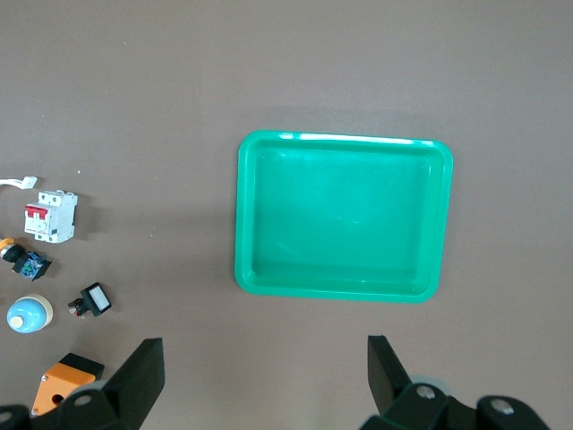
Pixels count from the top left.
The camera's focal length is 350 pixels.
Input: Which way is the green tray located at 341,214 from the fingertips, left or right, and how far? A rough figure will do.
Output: About 0.10m to the right, I think.
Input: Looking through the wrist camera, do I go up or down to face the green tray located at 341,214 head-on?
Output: I'd say up.
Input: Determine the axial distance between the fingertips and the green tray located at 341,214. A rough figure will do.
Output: Approx. 0.41m.
